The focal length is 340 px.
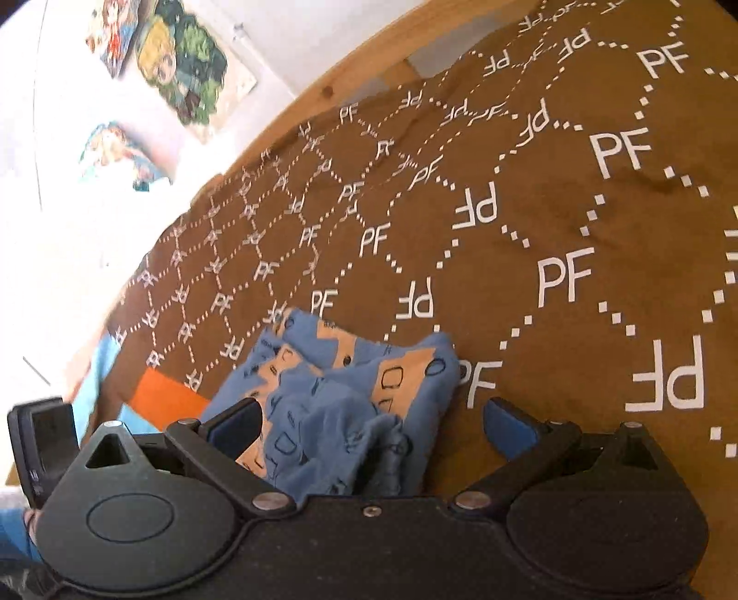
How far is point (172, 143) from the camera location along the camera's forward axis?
2.304ft

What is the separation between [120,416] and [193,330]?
166 millimetres

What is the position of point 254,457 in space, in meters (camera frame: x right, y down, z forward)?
(-0.070, 0.082, 0.183)

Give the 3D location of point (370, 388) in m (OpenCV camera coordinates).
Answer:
(-0.002, 0.037, 0.179)

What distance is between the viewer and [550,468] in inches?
2.47

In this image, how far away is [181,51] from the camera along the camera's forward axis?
0.484 m

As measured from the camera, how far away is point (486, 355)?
16.6cm

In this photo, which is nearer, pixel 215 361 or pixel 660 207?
pixel 660 207

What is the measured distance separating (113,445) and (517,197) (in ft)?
0.680

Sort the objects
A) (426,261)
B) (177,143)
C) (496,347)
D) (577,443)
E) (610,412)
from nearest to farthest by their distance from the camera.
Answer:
(577,443) < (610,412) < (496,347) < (426,261) < (177,143)

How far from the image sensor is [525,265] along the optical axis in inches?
6.53

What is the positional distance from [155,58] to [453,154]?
31.02 inches

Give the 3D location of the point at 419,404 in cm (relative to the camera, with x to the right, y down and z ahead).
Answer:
(2.1, 3.9, 15.0)

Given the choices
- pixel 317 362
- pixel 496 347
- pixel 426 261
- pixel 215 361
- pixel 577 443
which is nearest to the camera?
pixel 577 443

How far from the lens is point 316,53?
449mm

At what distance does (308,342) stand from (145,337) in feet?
1.128

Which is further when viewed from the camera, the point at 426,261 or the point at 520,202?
the point at 426,261

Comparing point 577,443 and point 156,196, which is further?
point 156,196

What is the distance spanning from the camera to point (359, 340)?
0.244 metres

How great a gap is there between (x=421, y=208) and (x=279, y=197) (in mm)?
312

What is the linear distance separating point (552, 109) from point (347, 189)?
0.279m

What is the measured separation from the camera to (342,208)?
1.262ft

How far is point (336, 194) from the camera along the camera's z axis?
406 mm
